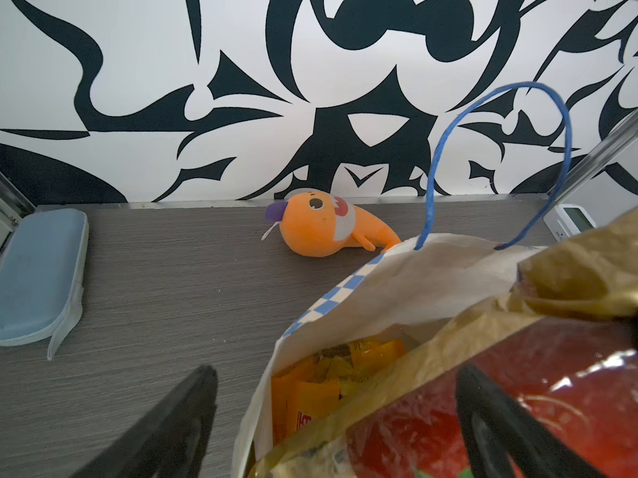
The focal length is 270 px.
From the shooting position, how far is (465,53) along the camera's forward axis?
0.40m

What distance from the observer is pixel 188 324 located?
1.275 feet

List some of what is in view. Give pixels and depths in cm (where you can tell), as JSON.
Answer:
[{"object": "red packet", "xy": [562, 392]}, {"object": "pale blue case", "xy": [37, 277], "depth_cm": 36.1}, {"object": "orange plush toy", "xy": [326, 228], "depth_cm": 40.1}]

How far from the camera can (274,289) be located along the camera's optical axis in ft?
1.43

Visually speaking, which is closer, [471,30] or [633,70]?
[471,30]

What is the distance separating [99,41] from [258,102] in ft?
0.62

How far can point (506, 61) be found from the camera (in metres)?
0.42

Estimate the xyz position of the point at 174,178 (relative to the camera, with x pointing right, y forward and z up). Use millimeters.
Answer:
(-255, 483, 101)

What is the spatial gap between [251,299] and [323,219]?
161 mm

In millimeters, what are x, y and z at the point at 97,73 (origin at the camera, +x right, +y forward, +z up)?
(-280, 346, 196)

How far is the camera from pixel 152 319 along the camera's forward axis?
0.39m

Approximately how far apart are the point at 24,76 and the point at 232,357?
0.41 meters

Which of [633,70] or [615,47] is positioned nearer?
[615,47]

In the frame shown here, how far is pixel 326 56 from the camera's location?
1.216ft

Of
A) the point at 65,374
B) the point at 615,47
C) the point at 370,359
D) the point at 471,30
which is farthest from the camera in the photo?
the point at 615,47

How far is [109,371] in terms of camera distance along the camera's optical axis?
347mm

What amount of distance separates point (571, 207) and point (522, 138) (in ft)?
0.73

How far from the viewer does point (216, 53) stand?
0.35 m
